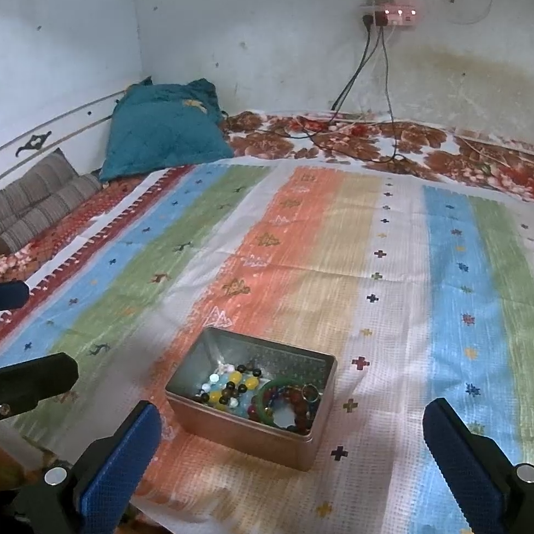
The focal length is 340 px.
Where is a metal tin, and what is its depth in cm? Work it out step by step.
Location: (217, 346)
Opposite edges: (233, 448), (265, 339)
Size in pixels = √((265 − 233)² + (448 − 339)²) = 114 px
Real size ≈ 10.9 cm
Distance from the camera = focal length × real size / size in pixels = 340 × 10.9 / 114 = 32.5 cm
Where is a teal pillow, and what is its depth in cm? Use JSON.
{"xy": [166, 123], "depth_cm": 81.0}
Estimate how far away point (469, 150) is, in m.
0.828
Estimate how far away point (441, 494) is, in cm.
25.4
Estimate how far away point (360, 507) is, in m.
0.249
